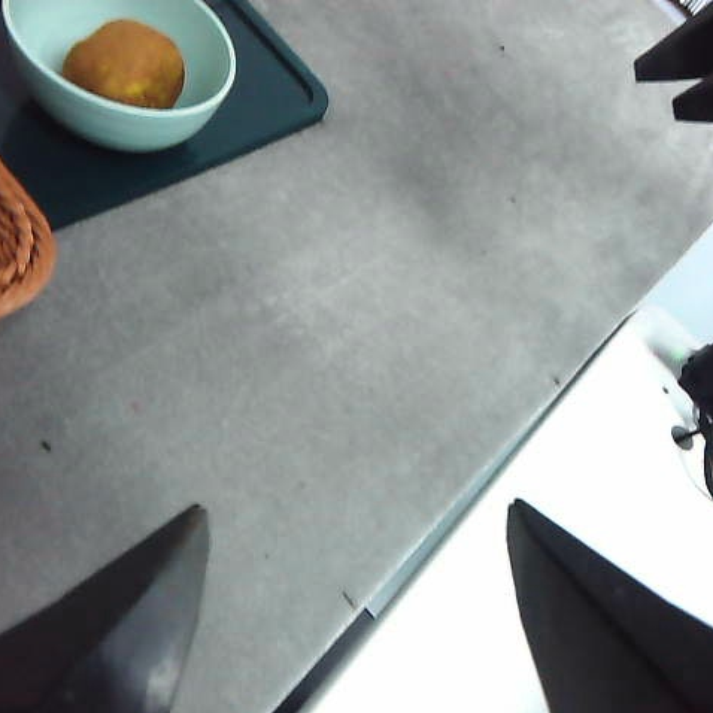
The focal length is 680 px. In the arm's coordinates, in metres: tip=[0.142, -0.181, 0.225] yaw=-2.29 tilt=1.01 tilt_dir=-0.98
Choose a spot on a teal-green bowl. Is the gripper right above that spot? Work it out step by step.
Teal-green bowl: at (126, 132)
Where the gripper would land: (177, 693)
Error right in the image ≈ -0.074 m
Error up in the image ≈ 0.257 m
Image right, in the arm's axes = (cos(yaw), sin(yaw)) = (cos(-2.29), sin(-2.29)) = (-0.659, -0.752)
Image up, in the arm's axes = (-sin(yaw), cos(yaw)) = (0.752, -0.659)
Move = error right * image right + error up * image up = -0.074 * (-0.659, -0.752) + 0.257 * (0.752, -0.659) = (0.242, -0.114) m
New position = tip + move = (0.142, -0.181) + (0.242, -0.114) = (0.384, -0.295) m
Distance to move = sqrt(0.242^2 + (-0.114)^2) = 0.268 m
Lined up (within 0.02 m)? 0.268 >= 0.02, so no
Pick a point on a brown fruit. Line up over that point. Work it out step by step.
Brown fruit: at (126, 61)
Where the gripper would land: (177, 693)
Error right in the image ≈ -0.081 m
Error up in the image ≈ 0.299 m
Image right, in the arm's axes = (cos(yaw), sin(yaw)) = (cos(-2.29), sin(-2.29)) = (-0.659, -0.752)
Image up, in the arm's axes = (-sin(yaw), cos(yaw)) = (0.752, -0.659)
Move = error right * image right + error up * image up = -0.081 * (-0.659, -0.752) + 0.299 * (0.752, -0.659) = (0.278, -0.136) m
New position = tip + move = (0.142, -0.181) + (0.278, -0.136) = (0.420, -0.317) m
Distance to move = sqrt(0.278^2 + (-0.136)^2) = 0.309 m
Lined up to begin with (within 0.02 m)? 0.309 >= 0.02, so no
